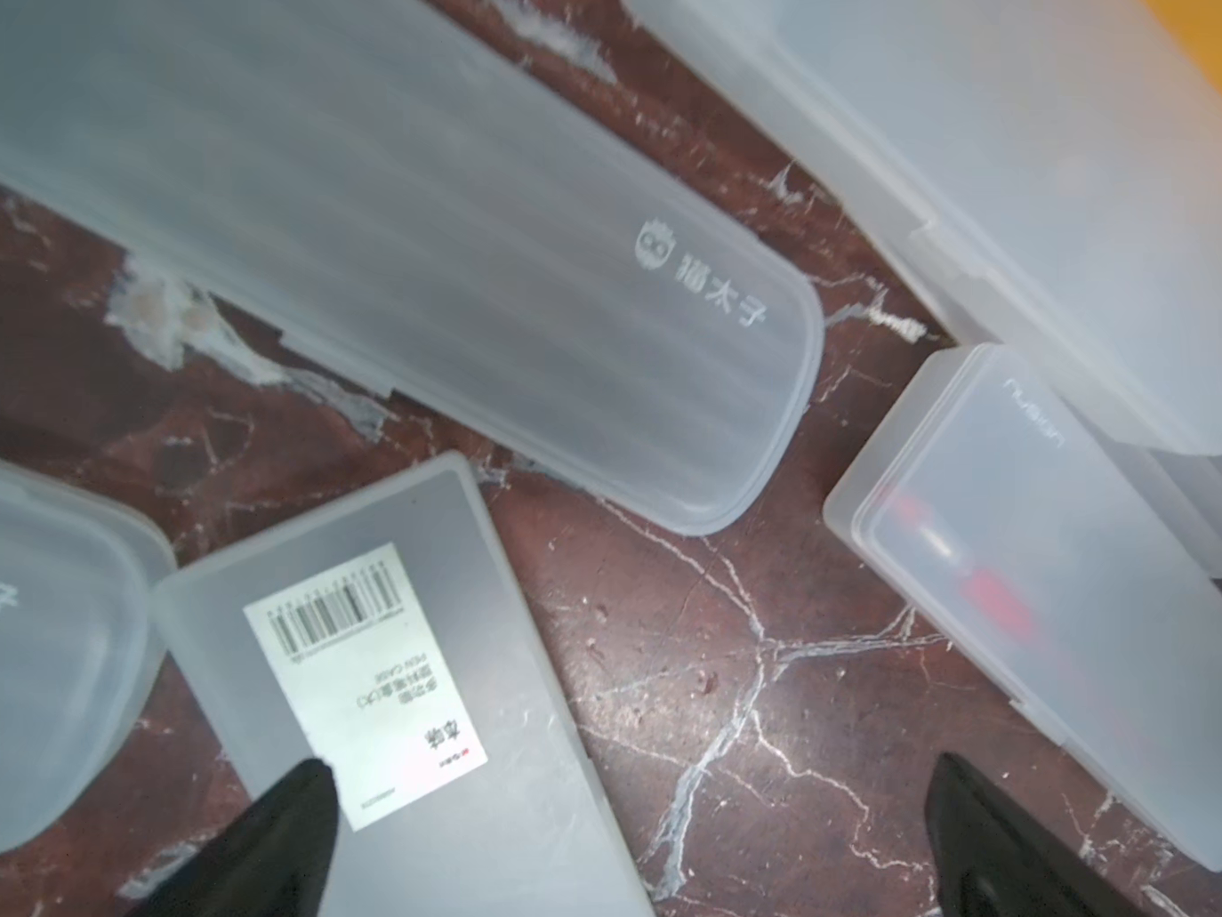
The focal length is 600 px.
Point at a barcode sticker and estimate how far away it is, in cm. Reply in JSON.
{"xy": [423, 697], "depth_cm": 14.4}
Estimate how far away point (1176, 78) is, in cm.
14.9
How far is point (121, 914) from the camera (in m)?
0.154
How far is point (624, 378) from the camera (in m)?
0.153
